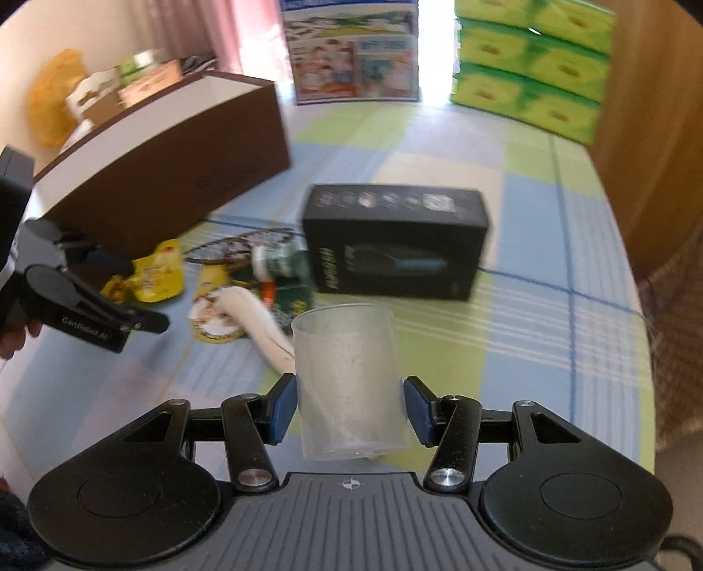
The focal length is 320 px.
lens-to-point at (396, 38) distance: 0.391 meters.
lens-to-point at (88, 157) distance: 0.353 meters.
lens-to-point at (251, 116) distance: 0.300 meters.
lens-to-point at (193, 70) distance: 1.099 meters.
